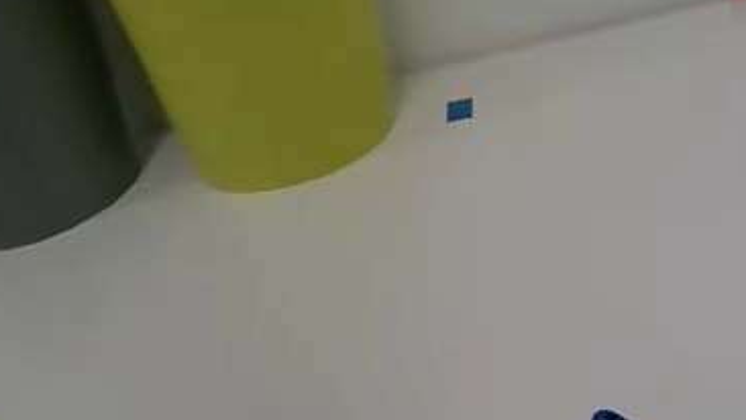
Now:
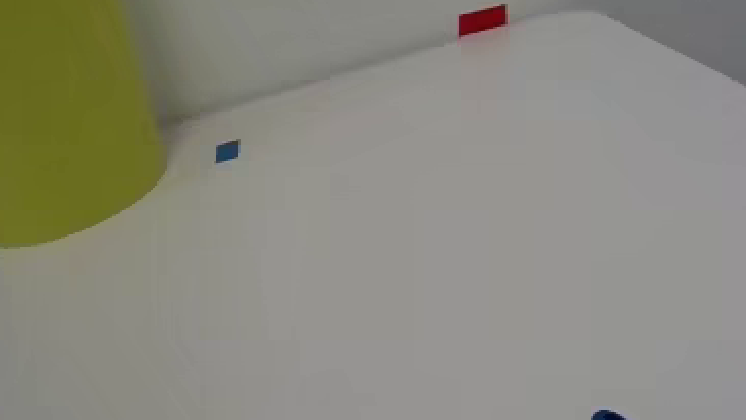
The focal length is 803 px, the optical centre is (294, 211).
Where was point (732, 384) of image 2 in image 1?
out of view
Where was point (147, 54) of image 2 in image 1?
[379, 1]
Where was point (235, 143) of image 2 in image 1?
[468, 101]
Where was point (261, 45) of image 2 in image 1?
out of view
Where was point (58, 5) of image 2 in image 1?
out of view
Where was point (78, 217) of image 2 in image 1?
[302, 167]
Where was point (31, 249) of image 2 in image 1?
[253, 196]
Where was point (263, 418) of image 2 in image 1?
[508, 414]
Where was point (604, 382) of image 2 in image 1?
out of view
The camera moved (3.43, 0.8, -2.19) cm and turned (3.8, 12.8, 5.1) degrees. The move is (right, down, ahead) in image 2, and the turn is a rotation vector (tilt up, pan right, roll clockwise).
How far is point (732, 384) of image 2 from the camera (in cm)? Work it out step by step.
In image 1: out of view, so can't triangulate
Depth by eye ≈ 28.9 cm
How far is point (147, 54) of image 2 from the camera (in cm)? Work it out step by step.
In image 1: (379, 1)
Lens distortion: small
Without the rotation = (379, 1) rotated by (-3.8, -12.8, -5.1) degrees = (183, 58)
Parallax in x = 183 − 147 = 36 px
Pixels from centre = 183 − 294 = -111 px
Depth = (focal length × move right − pixels from centre × move ahead) / parallax = (803 × 3.43 − (-111) × (-2.19)) / 36 = (2754.29 − 243.09) / 36 = 2511.2 / 36 = 69.8 cm
